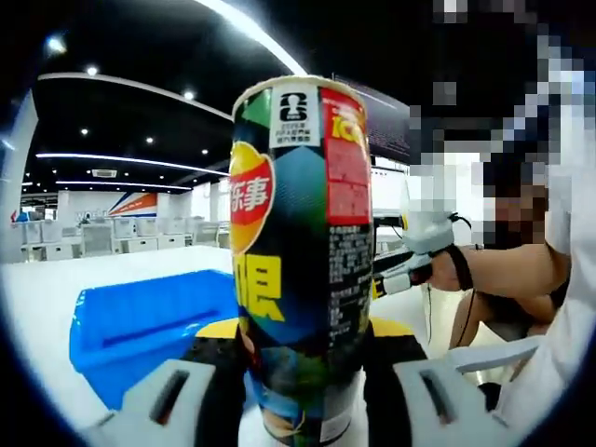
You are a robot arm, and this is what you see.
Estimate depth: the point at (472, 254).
Seen from the camera, the point at (472, 254) lies at a depth of 20 cm.
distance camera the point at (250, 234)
The z-distance from the camera to the point at (250, 234) is 7 cm.
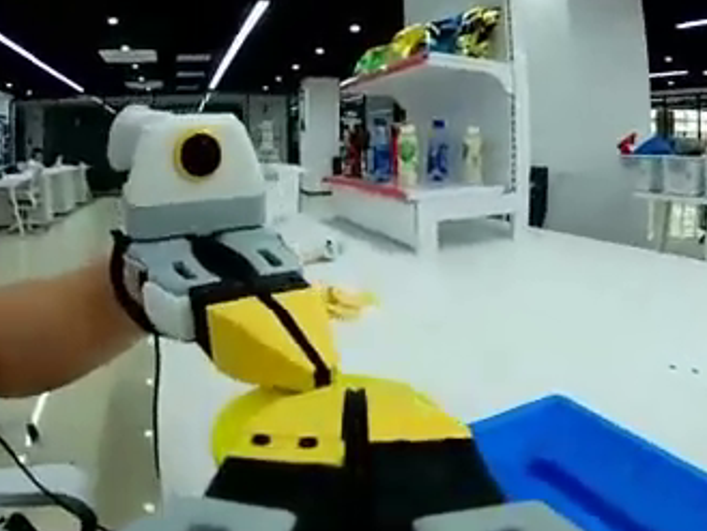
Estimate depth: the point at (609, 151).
Seen from the camera, the point at (609, 151) lies at a depth of 266 cm.
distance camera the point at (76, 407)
The z-distance from the camera to the point at (76, 407) is 171 cm.
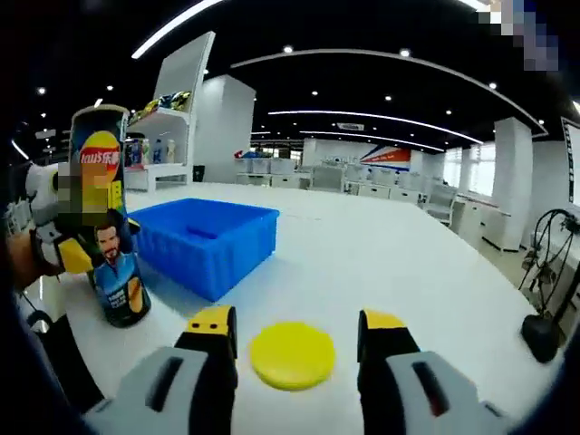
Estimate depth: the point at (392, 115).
Seen from the camera, the point at (392, 115) lies at a depth of 412 cm.
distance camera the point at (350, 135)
The z-distance from the camera to the point at (350, 135) is 503 cm.
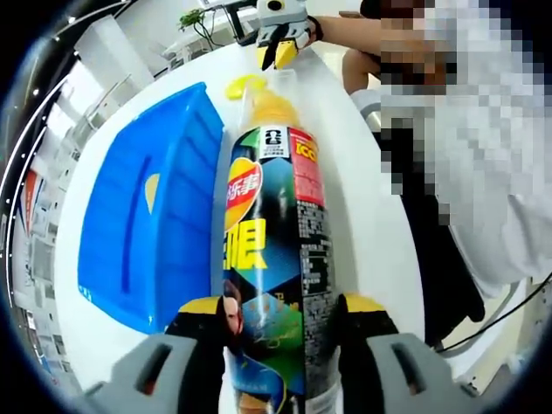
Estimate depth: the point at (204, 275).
Seen from the camera, the point at (204, 275) lies at a depth of 14 cm.
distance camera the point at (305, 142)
The z-distance from the camera to the point at (305, 142) is 11 cm.
